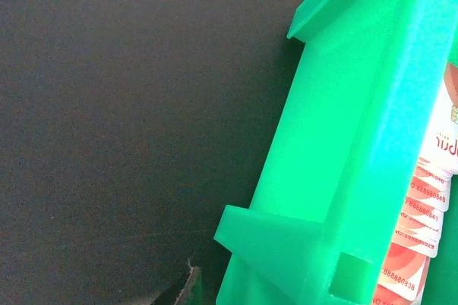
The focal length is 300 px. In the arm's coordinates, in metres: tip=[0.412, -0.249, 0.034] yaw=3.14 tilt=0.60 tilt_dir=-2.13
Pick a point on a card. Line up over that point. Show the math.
Card: at (400, 273)
Where the gripper would land: (225, 270)
Offset right in the picture ≈ 0.074 m
Offset up in the picture ≈ -0.004 m
Picture right, in the arm's axes = (cos(yaw), sin(yaw)) = (cos(3.14), sin(3.14)) = (-1.000, 0.002)
Picture up, in the arm's axes = (-sin(yaw), cos(yaw)) = (-0.002, -1.000)
Move = offset right · picture right + offset up · picture up = 0.074 · (-1.000, 0.002) + (-0.004) · (-0.002, -1.000) = (-0.074, 0.004) m
Goal = tip + move = (0.412, -0.249) + (-0.074, 0.004) = (0.338, -0.245) m
Length of the move = √((-0.074)² + 0.004²) = 0.074 m
Lined up already (within 0.02 m)? 0.074 ≥ 0.02, so no
